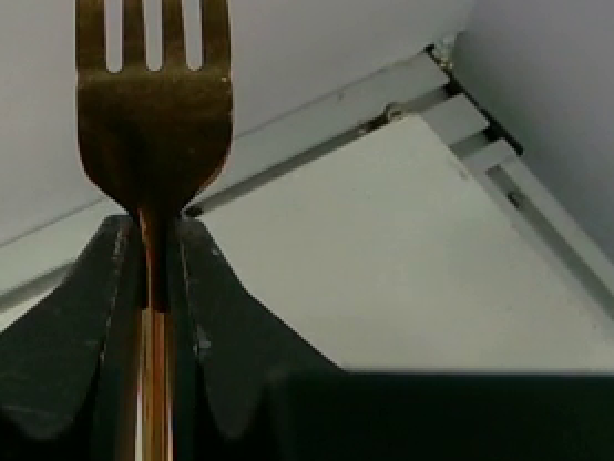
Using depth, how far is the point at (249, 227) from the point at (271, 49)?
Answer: 7.4 centimeters
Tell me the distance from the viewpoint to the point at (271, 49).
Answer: 35.9 centimeters
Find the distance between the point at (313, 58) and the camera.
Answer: 38.4 centimeters
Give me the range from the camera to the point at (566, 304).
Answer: 37.2 centimeters
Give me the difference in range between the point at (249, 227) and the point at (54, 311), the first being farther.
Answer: 26.8 centimeters
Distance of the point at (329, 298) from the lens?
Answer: 35.6 centimeters
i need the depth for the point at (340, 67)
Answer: 40.4 centimeters
